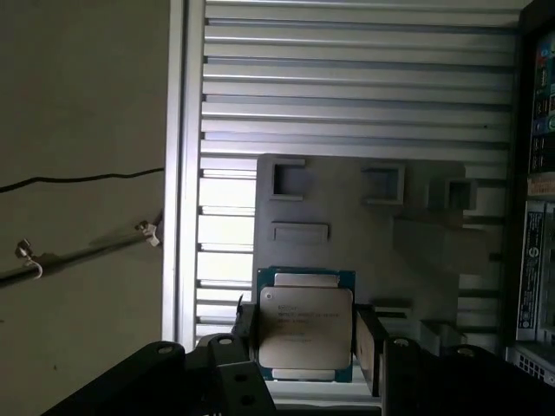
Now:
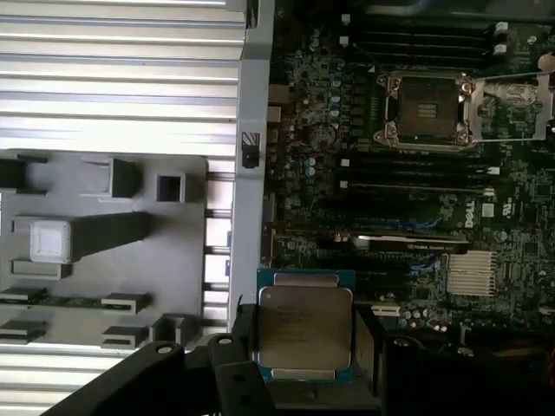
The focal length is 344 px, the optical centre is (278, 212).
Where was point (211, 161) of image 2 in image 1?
[467, 167]
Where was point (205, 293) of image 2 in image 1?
[459, 299]
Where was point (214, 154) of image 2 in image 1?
[468, 160]
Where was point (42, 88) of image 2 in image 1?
[295, 93]
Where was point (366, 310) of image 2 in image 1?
on the gripper
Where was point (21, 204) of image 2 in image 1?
[276, 210]
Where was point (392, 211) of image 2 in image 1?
out of view
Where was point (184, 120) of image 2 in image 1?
[441, 126]
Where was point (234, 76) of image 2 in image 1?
[492, 83]
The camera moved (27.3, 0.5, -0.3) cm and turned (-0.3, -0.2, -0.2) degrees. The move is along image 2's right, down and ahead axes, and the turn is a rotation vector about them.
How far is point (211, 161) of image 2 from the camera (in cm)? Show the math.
Match in image 1: (467, 167)
Lens distortion: small
With the camera's turn undone = (467, 167) rotated by (0.3, 0.2, 0.2) degrees = (469, 166)
Parallax in x = 469 - 211 = 258 px
Pixels from centre = 469 - 278 = 191 px
Depth = (focal length * move right - pixels from centre * move ahead) / parallax = (344 * 27.3 - 191 * (-0.3)) / 258 = (9391.2 - (-57.3)) / 258 = 9448.5 / 258 = 36.6 cm
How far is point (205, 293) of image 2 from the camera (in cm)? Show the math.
Match in image 1: (459, 299)
Lens distortion: small
With the camera's turn undone = (459, 299) rotated by (0.3, 0.2, 0.2) degrees = (460, 298)
Parallax in x = 460 - 205 = 255 px
Pixels from centre = 460 - 278 = 182 px
Depth = (focal length * move right - pixels from centre * move ahead) / parallax = (344 * 27.3 - 182 * (-0.3)) / 255 = (9391.2 - (-54.6)) / 255 = 9445.8 / 255 = 37.0 cm
